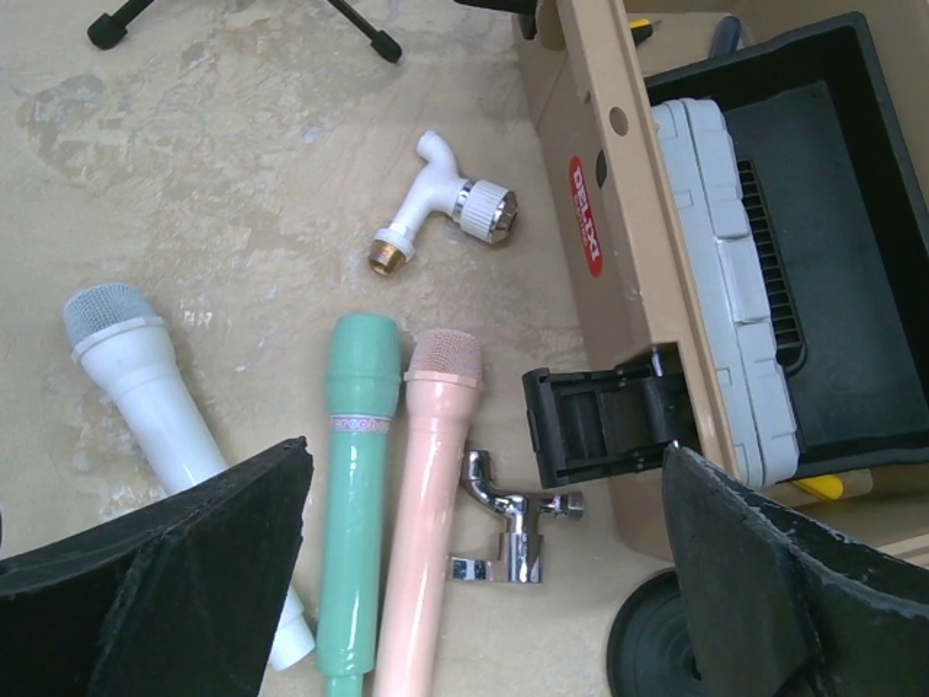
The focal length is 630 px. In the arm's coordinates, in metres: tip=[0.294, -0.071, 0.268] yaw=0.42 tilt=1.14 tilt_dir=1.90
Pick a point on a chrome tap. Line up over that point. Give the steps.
Chrome tap: pixel (521, 507)
Spot straight below the gripper: (427, 505)
Offset right in the picture ≈ 0.058 m
Offset up in the picture ≈ 0.000 m
Picture right, in the arm's axes = (cos(yaw), sin(yaw)) = (cos(0.42), sin(0.42)) = (0.913, 0.408)
Picture up, in the arm's axes = (-sin(yaw), cos(yaw)) = (-0.408, 0.913)
Move = offset right * picture right + offset up * picture up = 0.058 * (0.913, 0.408) + 0.000 * (-0.408, 0.913) = (0.053, 0.024) m
Target = tip + move = (0.294, -0.071) + (0.053, 0.024) = (0.347, -0.047) m
Distance to move = sqrt(0.053^2 + 0.024^2) = 0.058 m
Lined up before moving (within 0.02 m)? 0.058 >= 0.02, so no
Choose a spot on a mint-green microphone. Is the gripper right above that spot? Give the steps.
Mint-green microphone: pixel (363, 366)
Spot straight below the gripper: (427, 505)
Offset right in the picture ≈ -0.040 m
Offset up in the picture ≈ 0.076 m
Picture right, in the arm's axes = (cos(yaw), sin(yaw)) = (cos(0.42), sin(0.42)) = (0.913, 0.408)
Picture up, in the arm's axes = (-sin(yaw), cos(yaw)) = (-0.408, 0.913)
Move = offset right * picture right + offset up * picture up = -0.040 * (0.913, 0.408) + 0.076 * (-0.408, 0.913) = (-0.068, 0.053) m
Target = tip + move = (0.294, -0.071) + (-0.068, 0.053) = (0.226, -0.018) m
Distance to move = sqrt((-0.068)^2 + 0.053^2) = 0.086 m
Lined up (within 0.02 m)? 0.086 >= 0.02, so no
